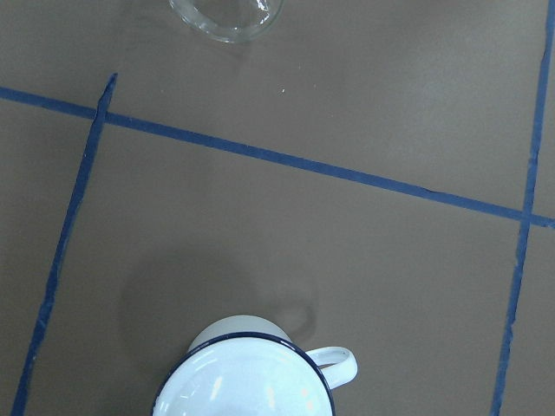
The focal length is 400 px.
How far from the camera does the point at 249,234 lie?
1.151 ft

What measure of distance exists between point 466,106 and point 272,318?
0.268 meters

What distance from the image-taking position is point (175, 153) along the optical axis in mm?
350

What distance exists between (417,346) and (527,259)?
13.4 cm

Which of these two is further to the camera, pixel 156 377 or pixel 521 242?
pixel 521 242

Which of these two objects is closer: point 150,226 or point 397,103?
point 150,226

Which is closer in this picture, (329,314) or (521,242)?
(329,314)

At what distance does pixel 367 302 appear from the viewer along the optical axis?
35.8 cm

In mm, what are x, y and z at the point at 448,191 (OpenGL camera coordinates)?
(158, 18, -374)

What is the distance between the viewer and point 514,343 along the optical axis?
1.213 ft

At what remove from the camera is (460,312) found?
366mm

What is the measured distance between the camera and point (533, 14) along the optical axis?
0.400m

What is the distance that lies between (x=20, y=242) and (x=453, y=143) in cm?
38.9

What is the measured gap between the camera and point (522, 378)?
368 millimetres

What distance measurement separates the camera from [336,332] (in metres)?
0.353

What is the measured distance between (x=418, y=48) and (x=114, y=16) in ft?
0.917

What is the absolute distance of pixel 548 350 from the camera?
1.224ft

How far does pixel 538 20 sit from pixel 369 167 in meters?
0.235

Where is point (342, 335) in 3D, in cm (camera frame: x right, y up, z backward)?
(5.7, -11.0, -35.3)

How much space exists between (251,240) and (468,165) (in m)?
0.215

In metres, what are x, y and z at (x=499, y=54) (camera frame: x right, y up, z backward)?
(0.216, 0.152, -0.392)
